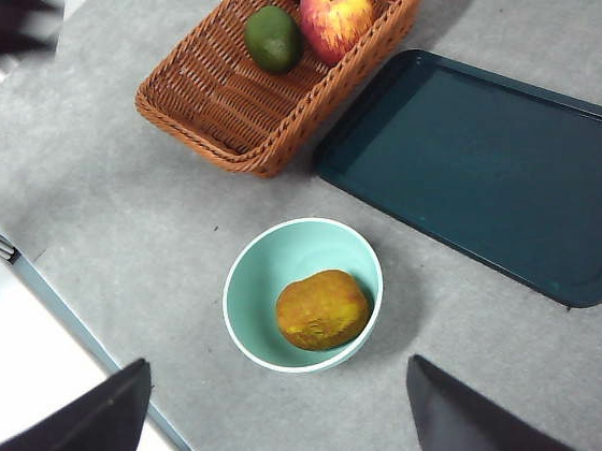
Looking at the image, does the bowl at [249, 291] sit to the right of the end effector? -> no
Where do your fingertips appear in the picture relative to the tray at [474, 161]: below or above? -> In the picture, the fingertips are below the tray at [474, 161].
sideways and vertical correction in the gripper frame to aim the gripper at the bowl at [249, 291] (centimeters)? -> In the gripper's frame, pointing the fingers straight at the bowl at [249, 291] calls for a shift of 2.3 centimeters left and 9.5 centimeters down.
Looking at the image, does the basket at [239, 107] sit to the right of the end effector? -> no
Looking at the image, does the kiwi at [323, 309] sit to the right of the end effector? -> yes
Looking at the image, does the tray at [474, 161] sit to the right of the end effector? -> yes
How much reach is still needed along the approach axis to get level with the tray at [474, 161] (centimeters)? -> Along the tool axis, the tray at [474, 161] sits beyond the tool tip by 30.4 centimeters.
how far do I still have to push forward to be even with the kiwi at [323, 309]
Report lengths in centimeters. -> Projected onto the approach axis, the distance from the fingertips to the kiwi at [323, 309] comes to 20.7 centimeters.
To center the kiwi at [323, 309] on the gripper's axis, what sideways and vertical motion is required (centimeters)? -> In the gripper's own frame, pointing the fingers straight at the kiwi at [323, 309] calls for a shift of 3.2 centimeters right and 9.0 centimeters down.
